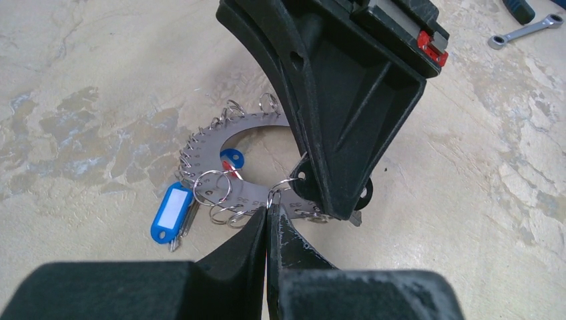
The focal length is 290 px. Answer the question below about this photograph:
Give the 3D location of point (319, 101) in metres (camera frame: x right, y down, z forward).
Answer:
(0.015, -0.029, 0.135)

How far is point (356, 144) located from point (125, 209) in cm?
18.5

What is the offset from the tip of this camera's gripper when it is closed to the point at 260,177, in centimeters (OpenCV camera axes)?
(-1.5, -1.2, 9.8)

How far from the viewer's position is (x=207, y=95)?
0.285 meters

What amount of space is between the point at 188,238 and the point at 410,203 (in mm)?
184

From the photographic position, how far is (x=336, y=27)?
0.124 metres

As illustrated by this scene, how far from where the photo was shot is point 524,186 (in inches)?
10.44

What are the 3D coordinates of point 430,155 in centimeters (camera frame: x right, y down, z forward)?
(13.6, -0.6, 27.3)

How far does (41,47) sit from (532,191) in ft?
1.674

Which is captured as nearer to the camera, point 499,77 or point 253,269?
point 253,269

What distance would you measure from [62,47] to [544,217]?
1.639 ft

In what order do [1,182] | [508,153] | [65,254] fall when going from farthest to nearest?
[508,153] > [1,182] > [65,254]

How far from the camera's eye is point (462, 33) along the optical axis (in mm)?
373

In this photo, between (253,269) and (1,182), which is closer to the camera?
(253,269)

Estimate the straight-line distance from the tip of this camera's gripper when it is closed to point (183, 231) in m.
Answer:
0.103

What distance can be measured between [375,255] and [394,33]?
0.537 feet

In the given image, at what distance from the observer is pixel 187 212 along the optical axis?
22.1 cm

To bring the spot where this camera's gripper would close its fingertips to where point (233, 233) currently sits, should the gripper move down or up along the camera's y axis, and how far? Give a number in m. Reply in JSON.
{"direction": "down", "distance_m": 0.030}

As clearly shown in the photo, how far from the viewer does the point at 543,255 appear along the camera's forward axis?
0.768 ft

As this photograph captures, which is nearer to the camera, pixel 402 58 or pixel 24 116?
pixel 402 58

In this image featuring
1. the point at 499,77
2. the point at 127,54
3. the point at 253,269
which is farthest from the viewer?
the point at 499,77

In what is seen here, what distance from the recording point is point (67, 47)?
302 millimetres

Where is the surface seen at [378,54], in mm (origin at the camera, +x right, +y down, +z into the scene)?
(42, -49, 130)

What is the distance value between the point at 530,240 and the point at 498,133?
11.2 centimetres

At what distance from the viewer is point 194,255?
211mm

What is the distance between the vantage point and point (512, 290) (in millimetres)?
218

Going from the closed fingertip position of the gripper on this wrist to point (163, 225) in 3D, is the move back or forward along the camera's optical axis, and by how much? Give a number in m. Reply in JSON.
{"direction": "forward", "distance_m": 0.059}
